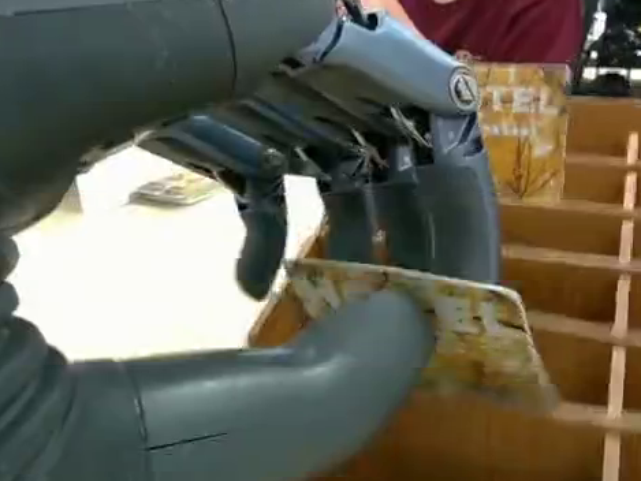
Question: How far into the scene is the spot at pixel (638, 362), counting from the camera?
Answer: Roughly 138 millimetres.

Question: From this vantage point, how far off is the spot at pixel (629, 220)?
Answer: Roughly 169 millimetres.

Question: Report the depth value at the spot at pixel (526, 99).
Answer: Roughly 187 millimetres.

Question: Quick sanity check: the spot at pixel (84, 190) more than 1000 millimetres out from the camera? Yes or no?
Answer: No.

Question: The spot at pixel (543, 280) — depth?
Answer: Roughly 168 millimetres.

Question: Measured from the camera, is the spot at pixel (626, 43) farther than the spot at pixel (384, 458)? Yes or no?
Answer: Yes.

